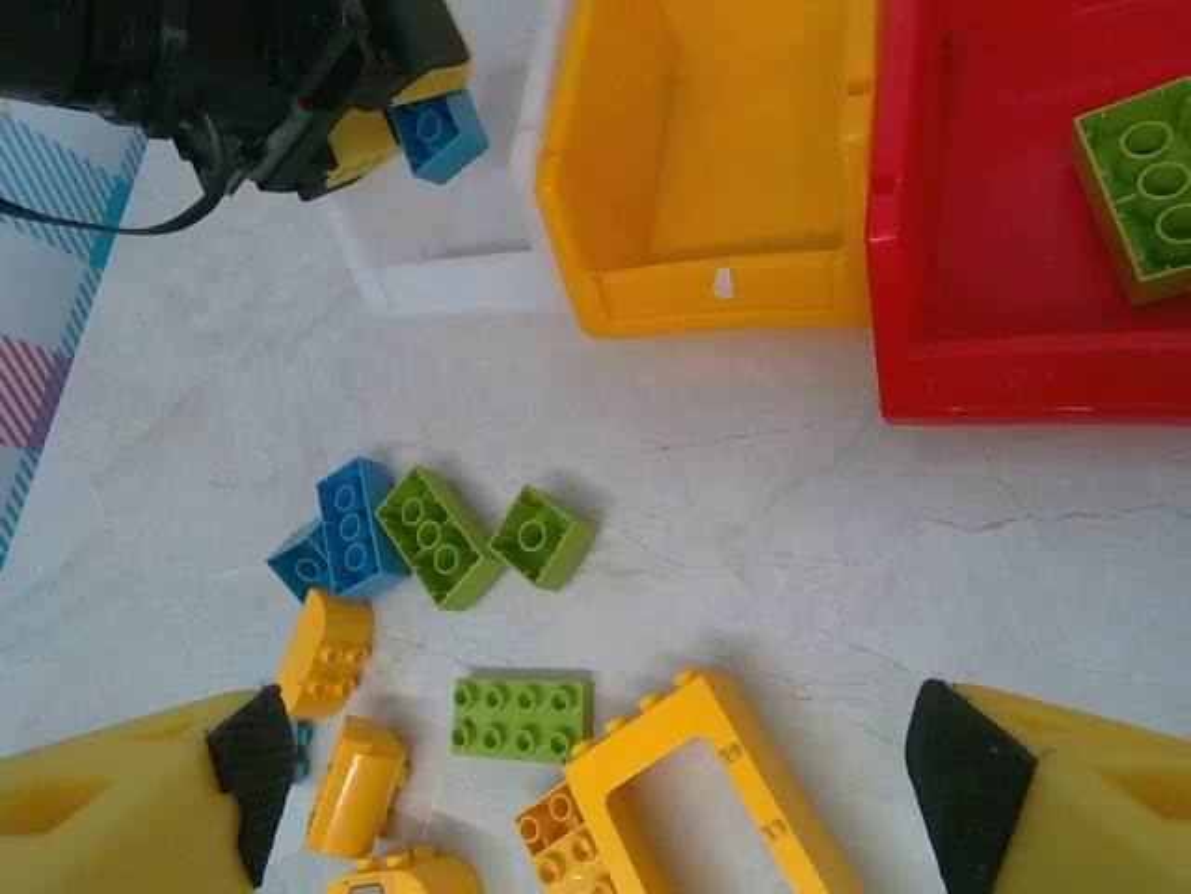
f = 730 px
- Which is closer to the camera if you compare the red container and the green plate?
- the red container
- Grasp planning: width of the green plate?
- 0.030 meters
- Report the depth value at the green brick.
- 0.226 meters
